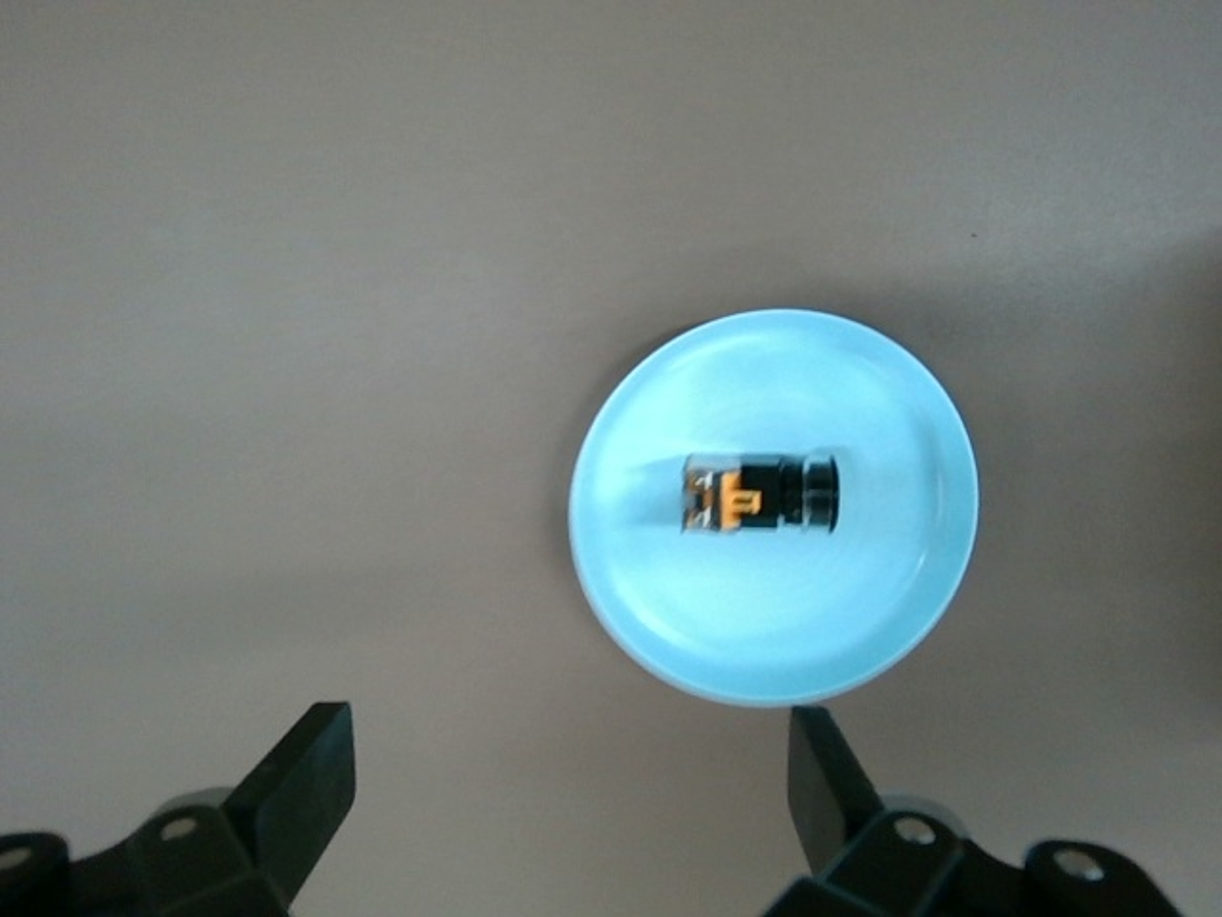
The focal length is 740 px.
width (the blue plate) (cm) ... 18.6
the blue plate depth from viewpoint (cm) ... 36.2
